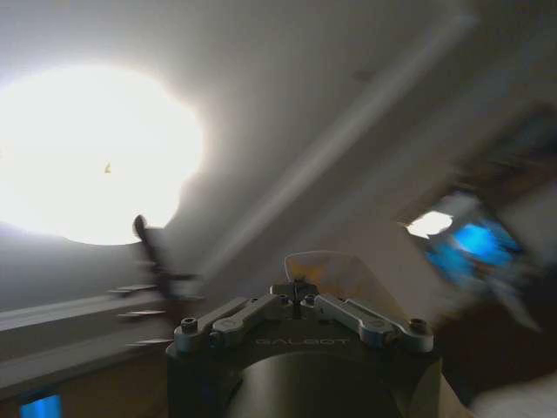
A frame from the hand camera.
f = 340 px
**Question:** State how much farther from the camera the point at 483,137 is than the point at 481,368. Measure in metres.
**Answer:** Something like 0.45 m.

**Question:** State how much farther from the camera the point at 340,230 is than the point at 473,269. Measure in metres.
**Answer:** Something like 0.97 m.

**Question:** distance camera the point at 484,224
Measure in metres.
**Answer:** The point at 484,224 sits about 3.09 m away.

